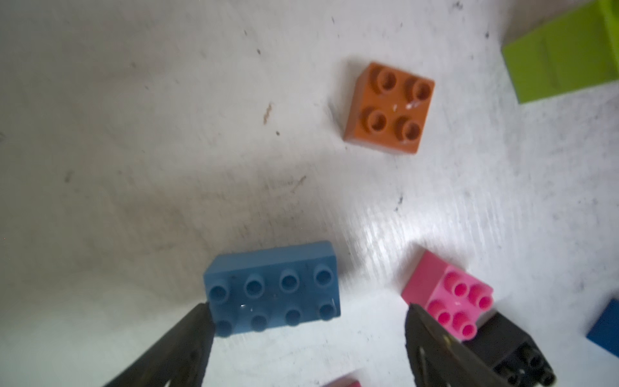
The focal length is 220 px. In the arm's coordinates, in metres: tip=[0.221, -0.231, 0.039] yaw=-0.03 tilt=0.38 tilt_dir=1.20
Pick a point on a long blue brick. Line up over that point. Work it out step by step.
Long blue brick: pixel (273, 287)
Going straight down, the gripper lands at: (306, 305)
Error right in the image ~ -0.015 m
Error up in the image ~ 0.009 m
Image right, in the arm's axes = (cos(yaw), sin(yaw)) = (cos(-0.03), sin(-0.03)) = (1.000, -0.030)
Image up, in the arm's axes = (-sin(yaw), cos(yaw)) = (0.030, 1.000)
Move = error right * image right + error up * image up = -0.015 * (1.000, -0.030) + 0.009 * (0.030, 1.000) = (-0.015, 0.009) m
New position = tip + move = (0.221, -0.231) + (-0.015, 0.009) = (0.206, -0.222) m
Length of the move = sqrt((-0.015)**2 + 0.009**2) = 0.017 m
Lined up to begin with (within 0.02 m)? 0.017 < 0.02, so yes
